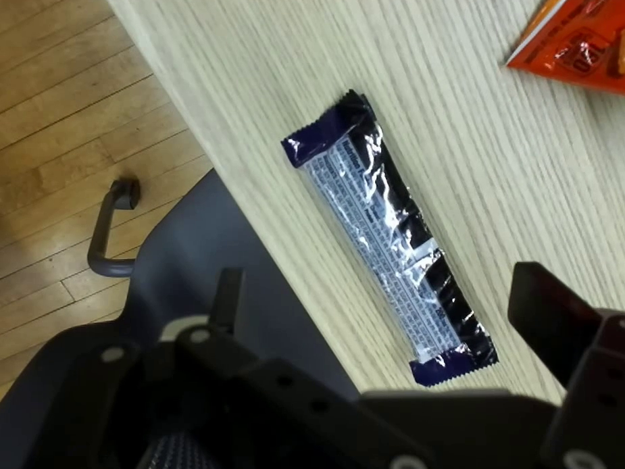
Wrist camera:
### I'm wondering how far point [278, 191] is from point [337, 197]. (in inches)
Around 1.3 inches, point to point.

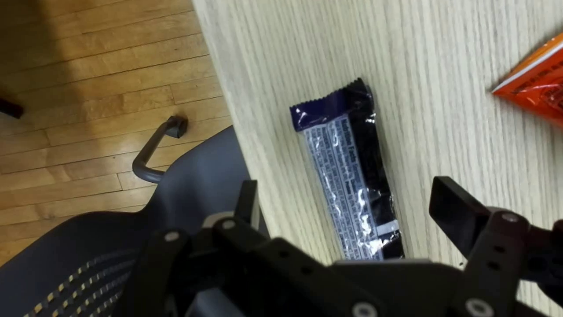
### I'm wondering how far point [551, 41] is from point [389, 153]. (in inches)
Around 3.8 inches, point to point.

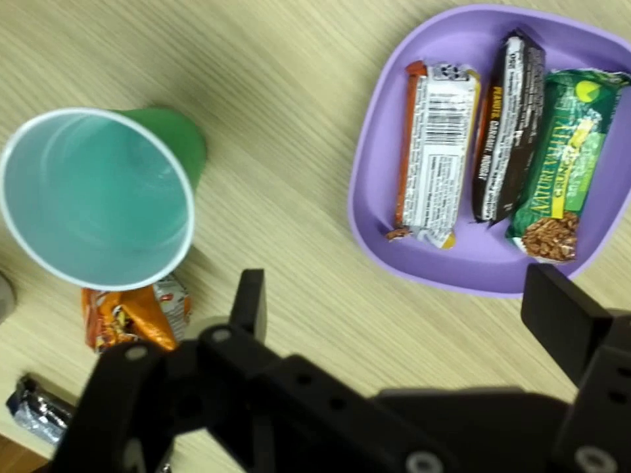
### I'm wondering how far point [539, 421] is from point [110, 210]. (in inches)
Around 10.5 inches, point to point.

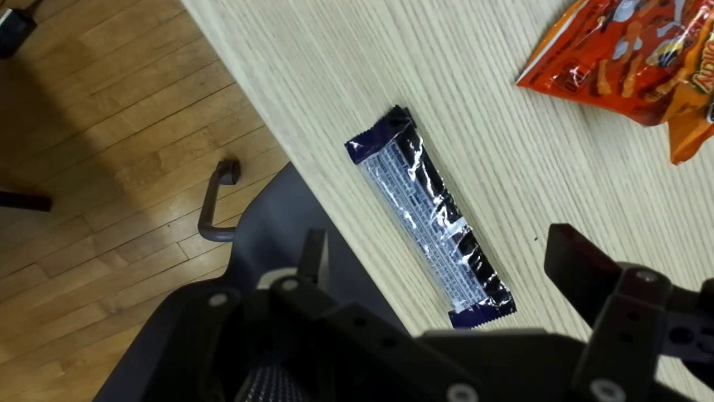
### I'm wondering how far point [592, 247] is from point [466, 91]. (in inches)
Around 5.5 inches, point to point.

